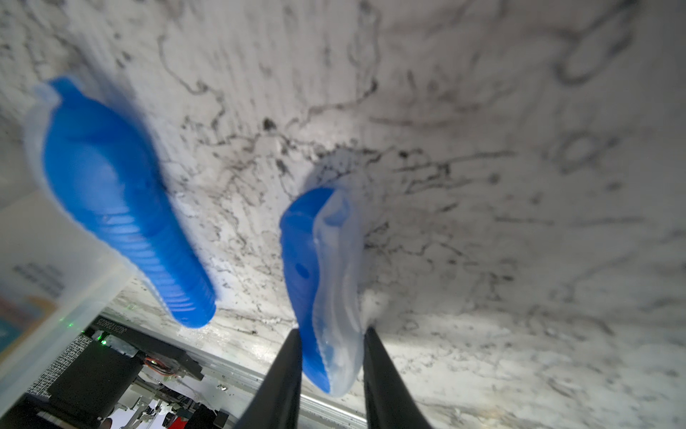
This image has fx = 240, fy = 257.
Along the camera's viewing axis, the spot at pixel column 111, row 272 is 9.8 centimetres out.
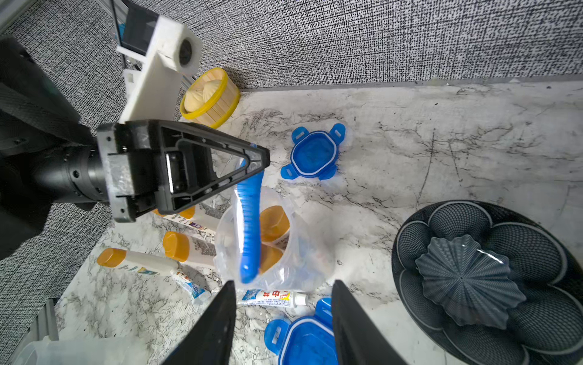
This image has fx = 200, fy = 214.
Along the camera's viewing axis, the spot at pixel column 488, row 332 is 16.5 centimetres out.
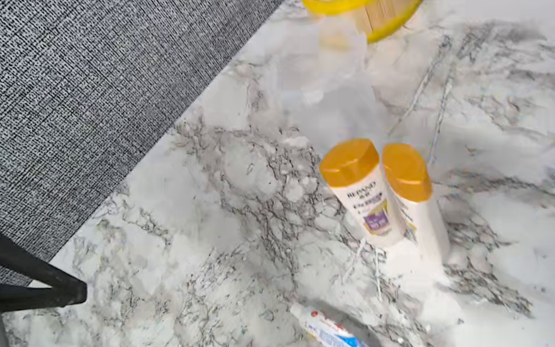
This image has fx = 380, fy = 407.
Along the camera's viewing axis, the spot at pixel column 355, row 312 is 32.7 centimetres out.
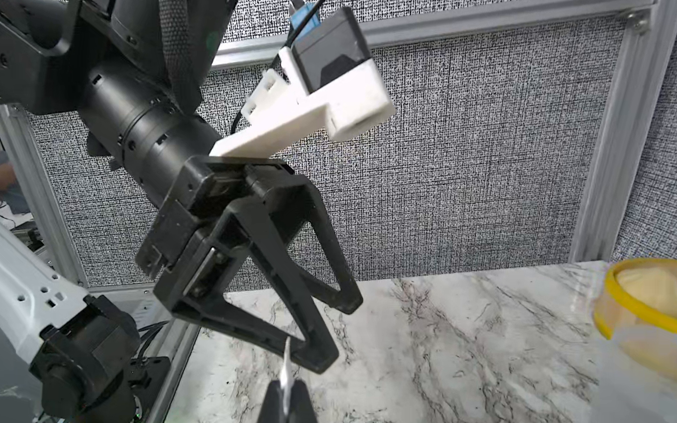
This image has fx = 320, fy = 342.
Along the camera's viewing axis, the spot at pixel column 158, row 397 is 37.0 centimetres out.
